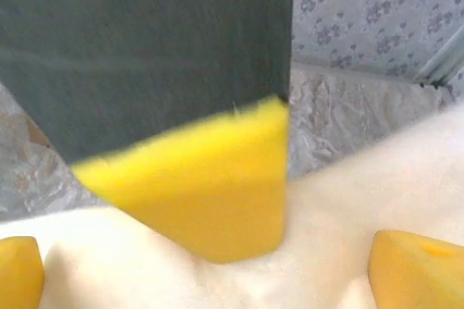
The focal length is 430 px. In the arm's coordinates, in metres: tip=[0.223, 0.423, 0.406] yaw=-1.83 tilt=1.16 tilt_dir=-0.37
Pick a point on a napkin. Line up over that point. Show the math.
Napkin: at (331, 267)
Going straight down, the gripper lands at: (206, 253)
Offset right in the picture ≈ 0.028 m
Offset up in the picture ≈ -0.003 m
Picture right, in the arm's axes = (cos(yaw), sin(yaw)) = (cos(-1.83), sin(-1.83)) = (-0.256, -0.967)
Picture up, in the arm's axes = (-sin(yaw), cos(yaw)) = (0.967, -0.256)
Move = offset right · picture right + offset up · picture up = 0.028 · (-0.256, -0.967) + (-0.003) · (0.967, -0.256) = (-0.010, -0.026) m
New position = tip + move = (0.223, 0.423) + (-0.010, -0.026) = (0.213, 0.397) m
Distance to move = √((-0.010)² + (-0.026)²) = 0.028 m
Lined up to begin with (within 0.02 m)? 0.028 ≥ 0.02, so no
